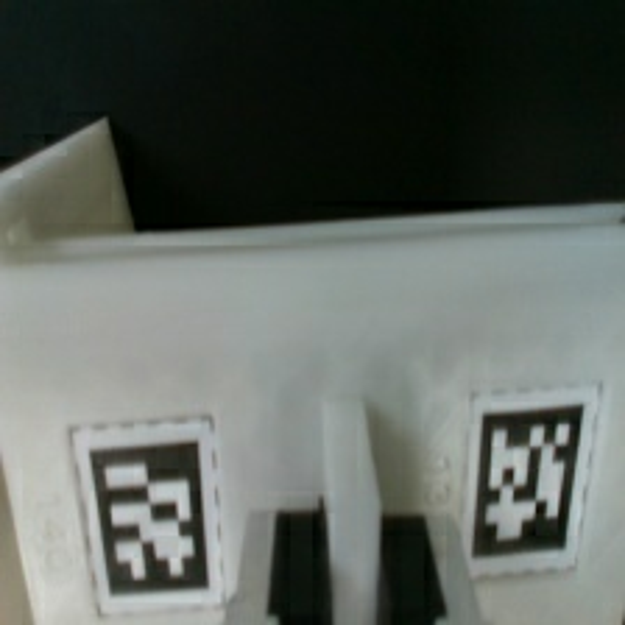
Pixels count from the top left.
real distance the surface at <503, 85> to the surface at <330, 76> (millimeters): 51
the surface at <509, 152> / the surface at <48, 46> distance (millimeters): 132
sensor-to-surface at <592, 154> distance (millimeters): 134
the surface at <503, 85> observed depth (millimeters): 129
